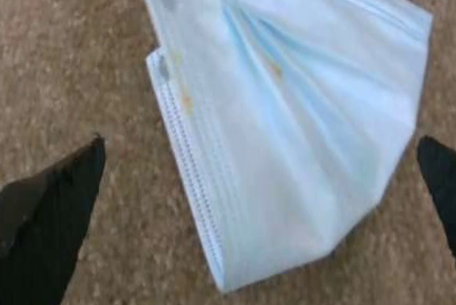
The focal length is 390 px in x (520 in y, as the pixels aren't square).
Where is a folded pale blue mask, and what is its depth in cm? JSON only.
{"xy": [291, 106], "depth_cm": 14.3}
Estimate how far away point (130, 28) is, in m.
0.167
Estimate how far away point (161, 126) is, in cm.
15.5
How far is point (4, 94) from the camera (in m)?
0.155
